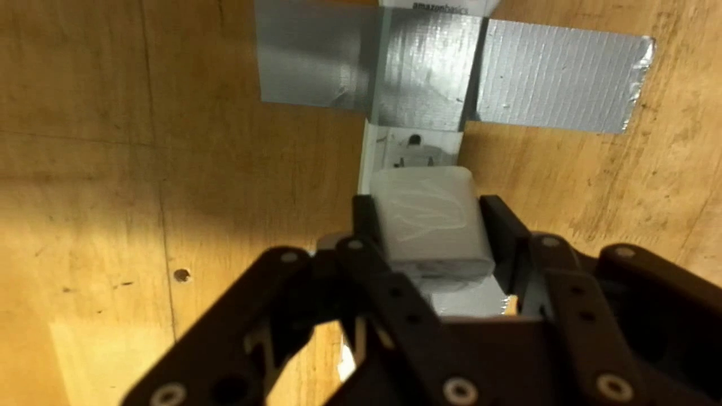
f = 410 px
How much distance lies between the white block at column 428, row 211 and point column 536, row 226, point to point in centimetres? Just the number. -> 11.3
Please give distance of point column 606, row 335 from point column 263, row 180. (in centimetres) Just the number. -> 18.0
How far back from the lens is point column 606, row 335 in centimetres? Just the number. -> 7.7
Is it the white block at column 428, row 211 or point column 536, row 226 that's farther from the camera? -> point column 536, row 226
Please determine how far apart point column 692, row 195 and point column 89, row 349 are. (in centimetres) Just the number. -> 37.9
Is point column 644, row 117 less than 10 centimetres out from the lens? (Y/N) -> N
Guess how far point column 692, row 195 is from the lens. (in centimetres) Just the number. -> 23.6
